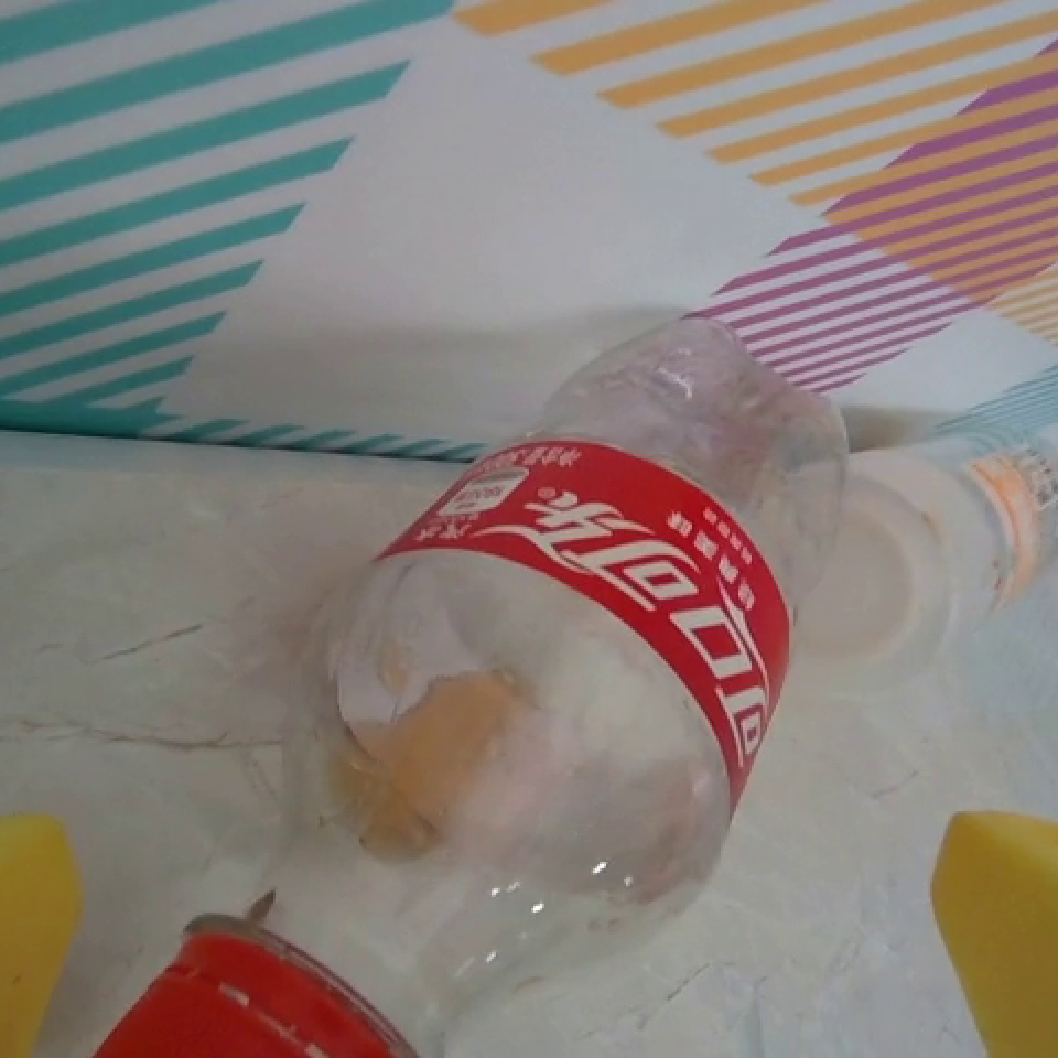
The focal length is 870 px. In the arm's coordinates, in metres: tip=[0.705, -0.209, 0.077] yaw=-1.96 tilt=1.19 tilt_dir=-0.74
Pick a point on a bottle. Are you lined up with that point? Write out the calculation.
Bottle: pixel (953, 523)
Going straight down, the gripper lands at: (503, 859)
Offset right in the picture ~ 0.130 m
Offset up in the picture ~ 0.094 m
Picture right, in the arm's axes = (cos(yaw), sin(yaw)) = (cos(-1.96), sin(-1.96)) = (-0.379, -0.925)
Picture up, in the arm's axes = (-sin(yaw), cos(yaw)) = (0.925, -0.379)
Move = offset right * picture right + offset up * picture up = 0.130 * (-0.379, -0.925) + 0.094 * (0.925, -0.379) = (0.038, -0.156) m
Goal = tip + move = (0.705, -0.209) + (0.038, -0.156) = (0.743, -0.365) m
Distance to move = sqrt(0.038**2 + (-0.156)**2) = 0.161 m
Lined up (within 0.02 m)? 0.161 >= 0.02, so no
